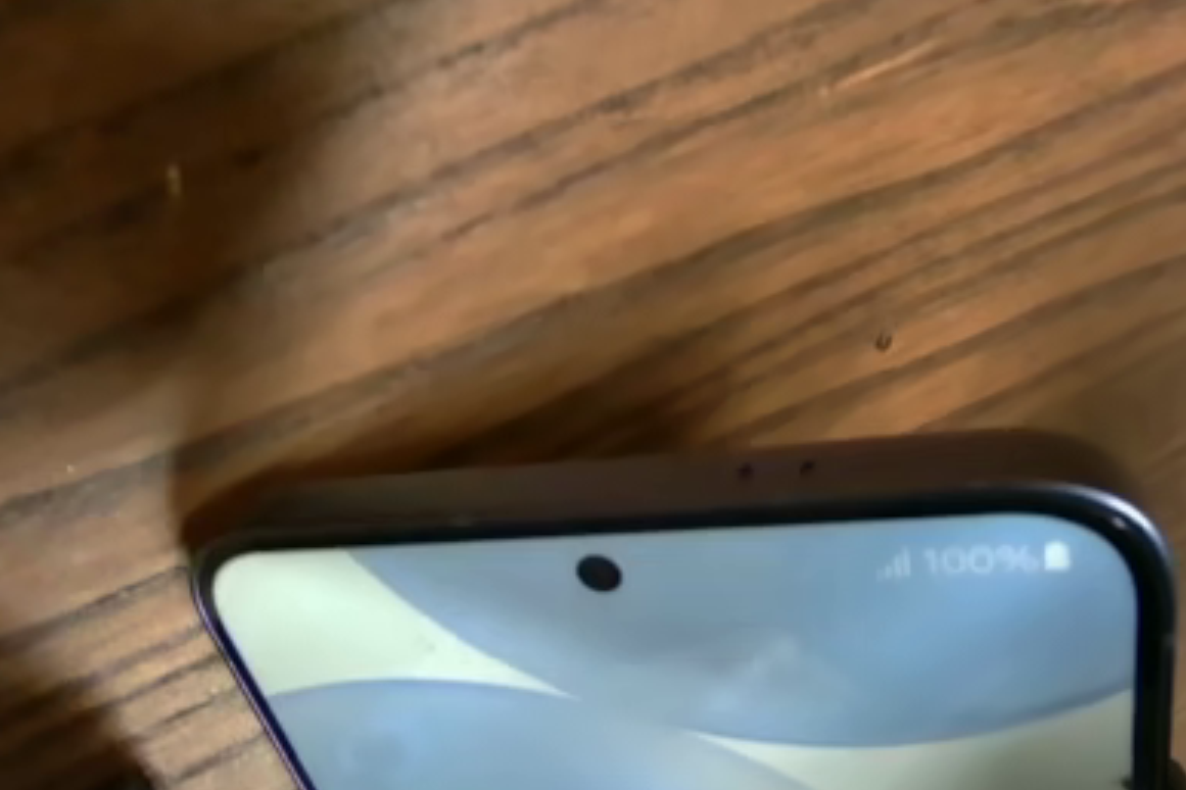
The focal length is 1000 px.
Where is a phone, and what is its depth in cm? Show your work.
Location: (715, 751)
Edges: (295, 775), (1170, 722)
Size in pixels = √((1170 − 295)² + (775 − 722)²) = 877 px
Real size ≈ 7.2 cm
Depth = focal length × real size / size in pixels = 1000 × 7.2 / 877 = 8.2 cm
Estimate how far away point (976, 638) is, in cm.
6.9
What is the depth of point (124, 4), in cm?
6.9
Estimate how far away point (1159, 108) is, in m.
0.121
